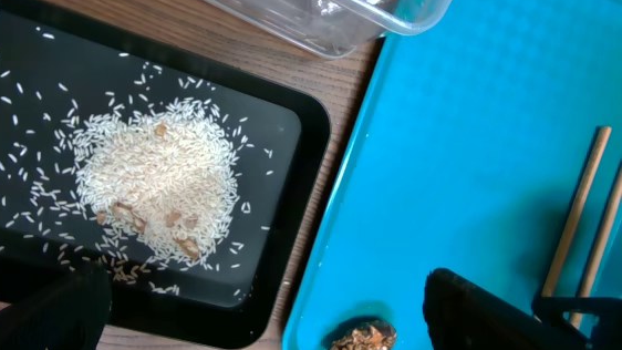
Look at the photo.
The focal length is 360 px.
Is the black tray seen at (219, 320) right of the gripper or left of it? The answer is left.
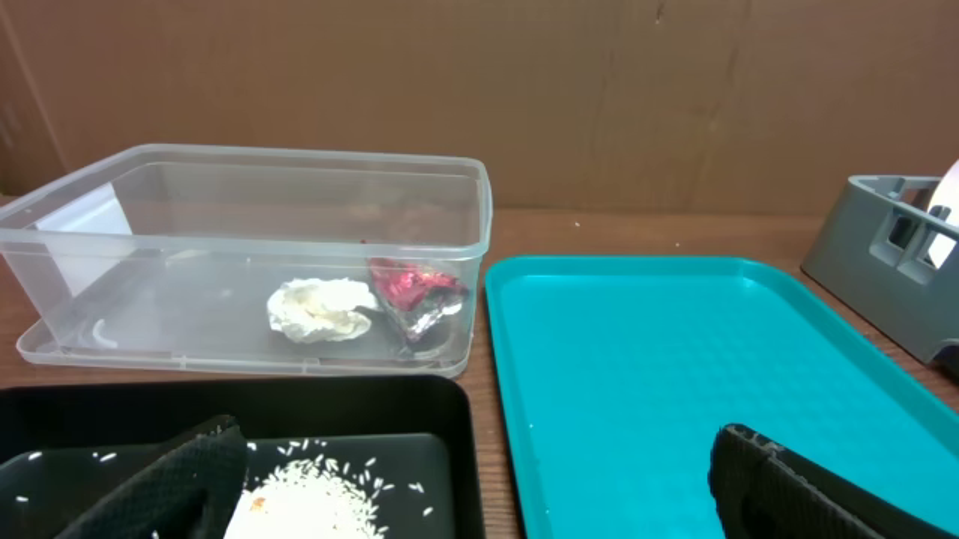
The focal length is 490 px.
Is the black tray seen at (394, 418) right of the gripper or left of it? The answer is left.
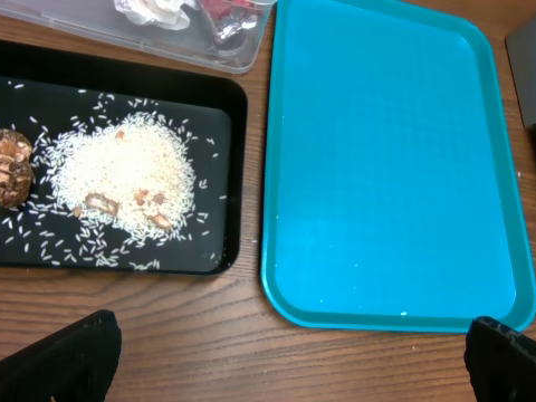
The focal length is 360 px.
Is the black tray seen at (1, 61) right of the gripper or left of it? The answer is left.
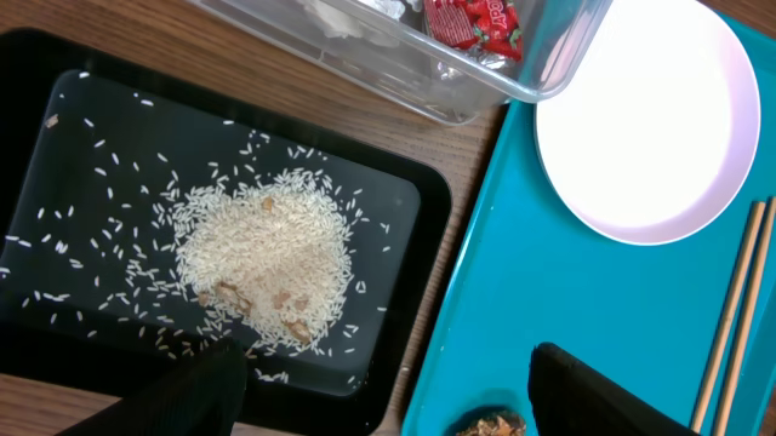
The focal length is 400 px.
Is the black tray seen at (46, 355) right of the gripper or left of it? The answer is left.
